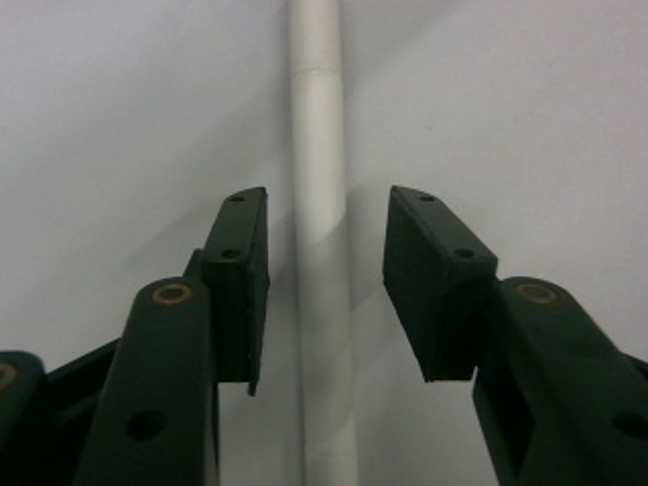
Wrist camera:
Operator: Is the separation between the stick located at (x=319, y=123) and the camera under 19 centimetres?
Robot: Yep
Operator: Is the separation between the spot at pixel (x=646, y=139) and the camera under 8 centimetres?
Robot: Nope
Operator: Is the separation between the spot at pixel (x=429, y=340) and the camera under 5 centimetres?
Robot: Nope
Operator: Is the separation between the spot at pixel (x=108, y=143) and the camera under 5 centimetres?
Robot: Nope
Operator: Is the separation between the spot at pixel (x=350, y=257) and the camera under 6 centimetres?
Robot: Nope
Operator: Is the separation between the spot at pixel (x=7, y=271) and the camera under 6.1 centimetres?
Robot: Nope
